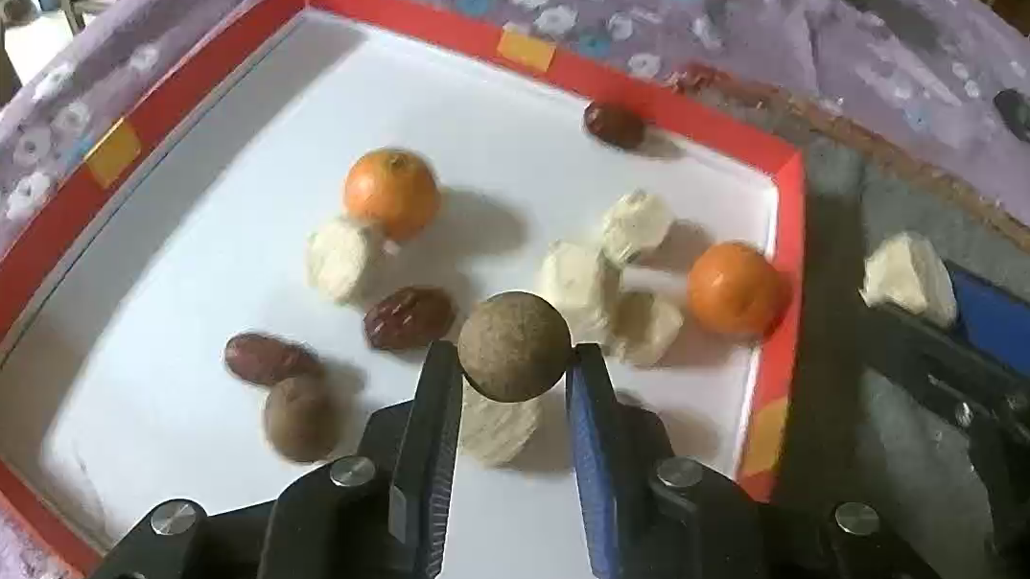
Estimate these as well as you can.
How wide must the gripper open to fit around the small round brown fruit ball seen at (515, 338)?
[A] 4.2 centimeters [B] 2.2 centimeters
B
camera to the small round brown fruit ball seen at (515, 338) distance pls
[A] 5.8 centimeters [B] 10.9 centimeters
B
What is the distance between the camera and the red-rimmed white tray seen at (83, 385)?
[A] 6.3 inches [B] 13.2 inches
A
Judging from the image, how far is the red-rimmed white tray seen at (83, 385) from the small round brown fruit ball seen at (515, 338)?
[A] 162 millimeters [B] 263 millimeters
A
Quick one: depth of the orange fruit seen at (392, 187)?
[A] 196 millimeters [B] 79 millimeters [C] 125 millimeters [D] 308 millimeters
A
